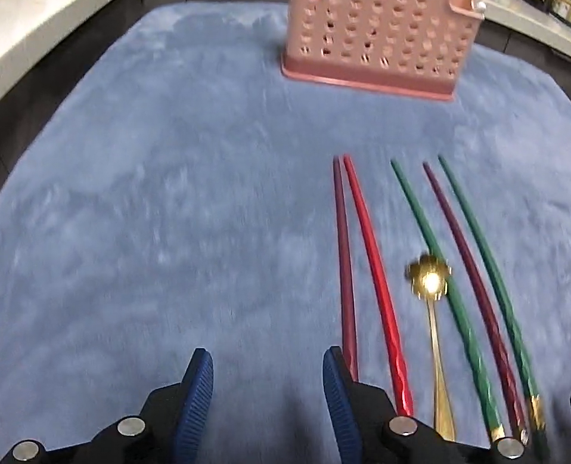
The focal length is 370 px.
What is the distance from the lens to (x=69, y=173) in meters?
0.24

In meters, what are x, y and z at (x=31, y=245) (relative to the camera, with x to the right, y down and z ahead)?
(-0.168, 0.006, 0.202)

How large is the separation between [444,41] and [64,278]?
1.204 ft

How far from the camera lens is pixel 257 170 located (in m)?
0.25

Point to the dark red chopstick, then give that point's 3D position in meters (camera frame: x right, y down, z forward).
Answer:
[345,262], at (0.036, 0.017, 0.213)

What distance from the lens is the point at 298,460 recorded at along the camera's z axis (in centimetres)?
14.7

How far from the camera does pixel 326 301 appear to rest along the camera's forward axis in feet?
0.65

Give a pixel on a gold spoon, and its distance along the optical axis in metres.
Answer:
(430, 280), 0.201 metres

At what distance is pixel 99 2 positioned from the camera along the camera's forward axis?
42.5 cm

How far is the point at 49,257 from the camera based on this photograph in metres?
0.20

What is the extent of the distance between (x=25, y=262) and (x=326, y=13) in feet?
1.00

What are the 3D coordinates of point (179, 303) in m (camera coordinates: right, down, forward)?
(-0.057, 0.038, 0.189)

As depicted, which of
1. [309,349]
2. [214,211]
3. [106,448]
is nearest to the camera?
[106,448]

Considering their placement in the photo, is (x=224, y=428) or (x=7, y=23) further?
(x=7, y=23)

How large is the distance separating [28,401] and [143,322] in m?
0.08

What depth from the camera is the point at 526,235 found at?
0.24 metres

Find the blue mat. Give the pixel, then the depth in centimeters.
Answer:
(145, 231), 21.5 centimeters

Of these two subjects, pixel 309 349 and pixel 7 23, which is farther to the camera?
pixel 7 23

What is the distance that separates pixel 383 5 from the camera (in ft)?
0.87

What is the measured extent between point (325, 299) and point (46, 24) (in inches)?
16.90

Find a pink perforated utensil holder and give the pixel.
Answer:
(378, 22)
